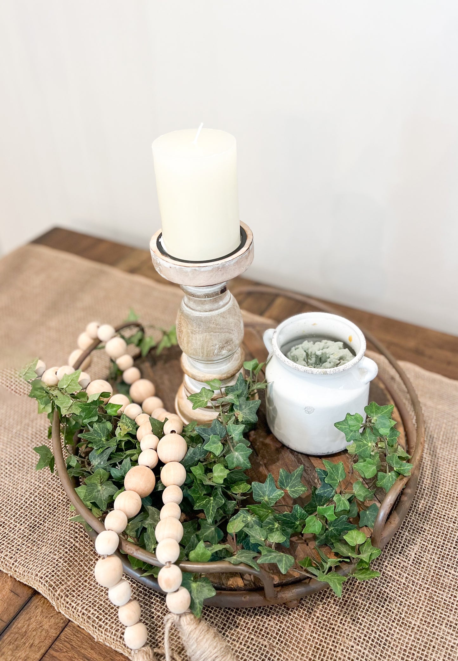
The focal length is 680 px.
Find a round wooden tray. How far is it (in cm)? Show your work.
Position in the image: (264, 463)
Edges: (89, 524), (423, 442)
Span in the image = √((423 - 89)² + (524 - 442)²) = 344 px
True span ≈ 33.5 cm
Depth = focal length · true span / span in the image = 680 · 33.5 / 344 = 66.2 cm
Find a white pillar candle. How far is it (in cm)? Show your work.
Position in the image: (197, 193)
Edges: (192, 130), (203, 260)
Span in the image = √((203 - 192)² + (260 - 130)²) = 130 px
True span ≈ 12.0 cm
Depth = focal length · true span / span in the image = 680 · 12.0 / 130 = 62.8 cm
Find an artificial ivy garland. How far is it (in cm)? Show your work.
Position in the image: (226, 476)
Edges: (30, 394), (374, 521)
Span in the image = √((374 - 30)² + (521 - 394)²) = 367 px
True span ≈ 34.8 cm
Depth = focal length · true span / span in the image = 680 · 34.8 / 367 = 64.5 cm
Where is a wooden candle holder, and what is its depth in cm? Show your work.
Position in the image: (207, 320)
Edges: (205, 421), (241, 223)
Span in the image = √((241 - 205)² + (421 - 223)²) = 201 px
True span ≈ 20.5 cm
Depth = focal length · true span / span in the image = 680 · 20.5 / 201 = 69.4 cm
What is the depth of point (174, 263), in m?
0.627
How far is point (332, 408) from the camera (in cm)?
65.8
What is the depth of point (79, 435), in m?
0.707
